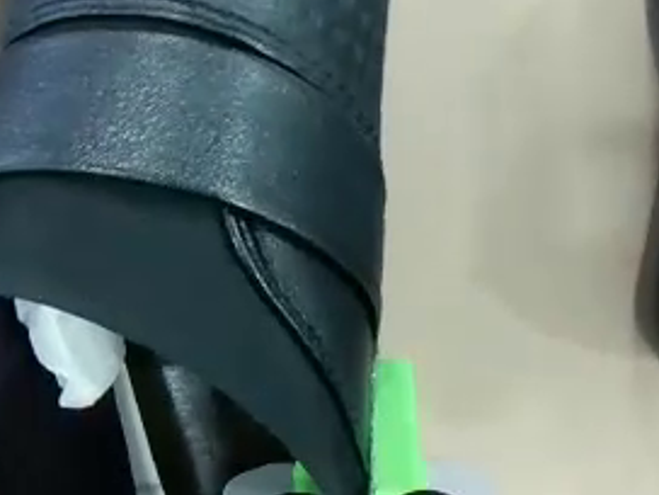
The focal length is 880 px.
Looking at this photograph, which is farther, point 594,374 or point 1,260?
point 594,374

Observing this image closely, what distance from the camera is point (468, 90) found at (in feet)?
1.360

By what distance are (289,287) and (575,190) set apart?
33.4 cm

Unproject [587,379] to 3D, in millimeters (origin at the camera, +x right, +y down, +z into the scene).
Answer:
(126, 66, 417)

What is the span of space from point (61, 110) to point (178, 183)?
0.018 meters

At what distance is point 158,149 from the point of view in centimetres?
9.9

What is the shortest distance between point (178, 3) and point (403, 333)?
329 millimetres

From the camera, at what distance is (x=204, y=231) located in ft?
0.327

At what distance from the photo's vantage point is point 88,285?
9.6 centimetres

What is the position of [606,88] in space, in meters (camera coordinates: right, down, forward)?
(0.135, -0.076, 0.408)

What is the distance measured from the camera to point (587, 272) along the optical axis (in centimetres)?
41.4

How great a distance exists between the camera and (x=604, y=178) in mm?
411

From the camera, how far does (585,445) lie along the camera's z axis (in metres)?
0.419

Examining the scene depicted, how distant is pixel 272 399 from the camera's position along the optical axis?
10.2 cm

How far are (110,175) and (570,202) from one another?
34.6cm

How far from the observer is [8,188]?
100mm

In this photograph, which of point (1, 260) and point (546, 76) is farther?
point (546, 76)

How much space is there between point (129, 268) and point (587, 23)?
0.361m

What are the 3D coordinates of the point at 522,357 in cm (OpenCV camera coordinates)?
(9.3, 5.4, 42.0)
